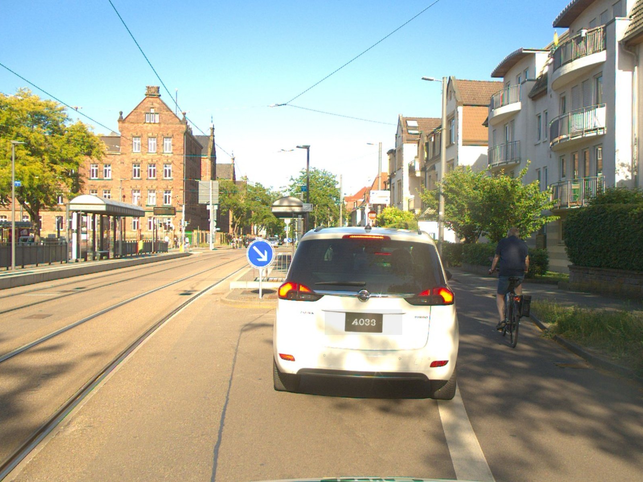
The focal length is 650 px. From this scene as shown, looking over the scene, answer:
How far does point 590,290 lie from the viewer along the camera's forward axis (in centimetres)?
1787

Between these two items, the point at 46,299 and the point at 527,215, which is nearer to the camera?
the point at 46,299

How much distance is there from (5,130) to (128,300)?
4469cm

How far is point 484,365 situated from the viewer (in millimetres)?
8215

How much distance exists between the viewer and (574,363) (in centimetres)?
869

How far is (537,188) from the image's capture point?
28.1 m

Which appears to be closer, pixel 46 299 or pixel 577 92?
pixel 46 299

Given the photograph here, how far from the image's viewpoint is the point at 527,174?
3425 cm

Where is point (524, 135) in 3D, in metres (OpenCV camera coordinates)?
(10.92, -5.45, 34.69)

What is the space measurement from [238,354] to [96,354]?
74.5 inches

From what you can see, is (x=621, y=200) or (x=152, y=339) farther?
(x=621, y=200)

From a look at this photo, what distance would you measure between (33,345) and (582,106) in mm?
24848

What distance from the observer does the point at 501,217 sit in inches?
1107

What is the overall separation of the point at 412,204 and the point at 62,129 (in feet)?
112

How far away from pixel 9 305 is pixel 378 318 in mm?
11880

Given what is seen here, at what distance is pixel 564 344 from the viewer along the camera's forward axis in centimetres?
1022

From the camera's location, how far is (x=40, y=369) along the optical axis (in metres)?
7.68

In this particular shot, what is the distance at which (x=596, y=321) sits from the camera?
10.2 m

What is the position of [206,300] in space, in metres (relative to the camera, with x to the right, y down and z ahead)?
(-2.75, 1.37, 15.68)

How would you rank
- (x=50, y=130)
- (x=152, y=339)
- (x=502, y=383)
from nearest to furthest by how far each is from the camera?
1. (x=502, y=383)
2. (x=152, y=339)
3. (x=50, y=130)

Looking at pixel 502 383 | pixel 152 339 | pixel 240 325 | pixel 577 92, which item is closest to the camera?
pixel 502 383

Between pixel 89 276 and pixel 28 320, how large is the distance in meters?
14.2

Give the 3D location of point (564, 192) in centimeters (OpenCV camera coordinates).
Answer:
(1041, -198, 2758)
